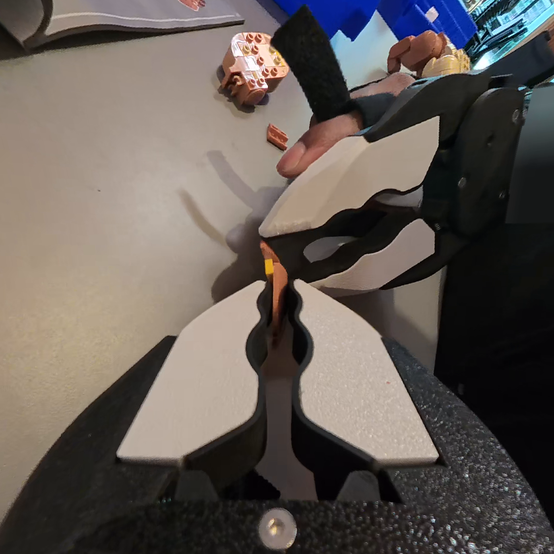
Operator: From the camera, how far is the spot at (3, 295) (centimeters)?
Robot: 11.2 cm
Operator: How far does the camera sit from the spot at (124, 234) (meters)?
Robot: 0.148 m
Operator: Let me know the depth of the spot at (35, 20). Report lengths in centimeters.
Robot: 15.5 cm
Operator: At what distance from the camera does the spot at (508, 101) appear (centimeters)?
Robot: 16.1 cm
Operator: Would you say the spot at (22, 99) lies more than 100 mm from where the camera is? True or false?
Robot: true
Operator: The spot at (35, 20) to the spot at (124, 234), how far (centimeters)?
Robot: 9.9 cm
